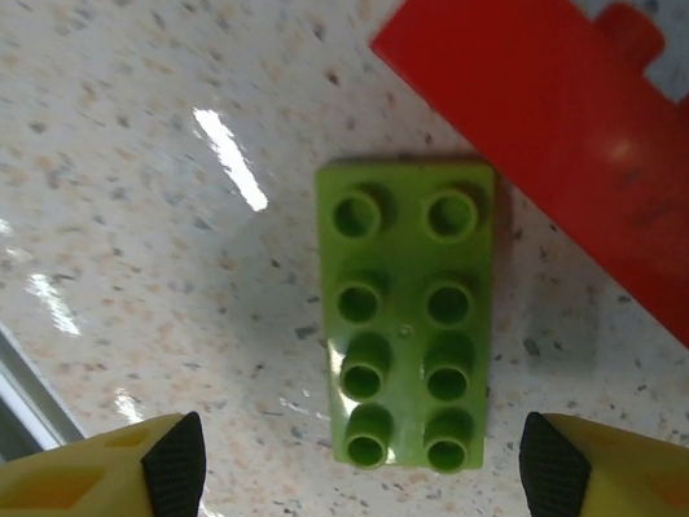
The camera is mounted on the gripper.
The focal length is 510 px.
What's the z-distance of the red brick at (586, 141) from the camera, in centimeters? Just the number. 6.1
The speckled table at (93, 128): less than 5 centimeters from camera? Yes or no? No.
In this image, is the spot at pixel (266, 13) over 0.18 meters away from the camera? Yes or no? No.
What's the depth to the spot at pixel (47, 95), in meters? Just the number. 0.103
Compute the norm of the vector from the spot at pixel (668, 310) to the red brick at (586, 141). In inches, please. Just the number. 1.1
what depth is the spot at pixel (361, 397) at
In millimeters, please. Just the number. 98
